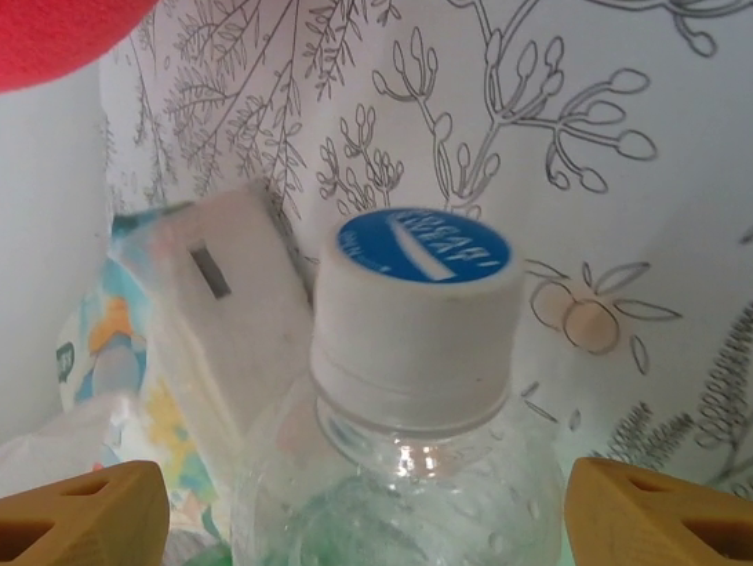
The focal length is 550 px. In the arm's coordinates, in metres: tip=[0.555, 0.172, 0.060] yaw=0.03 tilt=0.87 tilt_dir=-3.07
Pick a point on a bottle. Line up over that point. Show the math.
Bottle: pixel (397, 499)
Where the gripper would land: (376, 482)
Error right in the image ≈ 0.003 m
Error up in the image ≈ -0.004 m
Image right, in the arm's axes = (cos(yaw), sin(yaw)) = (cos(0.03), sin(0.03)) = (1.000, 0.030)
Image up, in the arm's axes = (-sin(yaw), cos(yaw)) = (-0.030, 1.000)
Move = error right × image right + error up × image up = 0.003 × (1.000, 0.030) + (-0.004) × (-0.030, 1.000) = (0.003, -0.004) m
New position = tip + move = (0.555, 0.172) + (0.003, -0.004) = (0.558, 0.168) m
Distance to move = √(0.003² + (-0.004)²) = 0.005 m
Lined up before moving (within 0.02 m)? 0.005 < 0.02, so yes
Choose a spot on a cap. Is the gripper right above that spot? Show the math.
Cap: pixel (419, 285)
Where the gripper would land: (376, 482)
Error right in the image ≈ 0.004 m
Error up in the image ≈ 0.039 m
Image right, in the arm's axes = (cos(yaw), sin(yaw)) = (cos(0.03), sin(0.03)) = (1.000, 0.030)
Image up, in the arm's axes = (-sin(yaw), cos(yaw)) = (-0.030, 1.000)
Move = error right × image right + error up × image up = 0.004 × (1.000, 0.030) + 0.039 × (-0.030, 1.000) = (0.003, 0.039) m
New position = tip + move = (0.555, 0.172) + (0.003, 0.039) = (0.558, 0.211) m
Distance to move = √(0.003² + 0.039²) = 0.039 m
Lined up (within 0.02 m)? 0.039 ≥ 0.02, so no
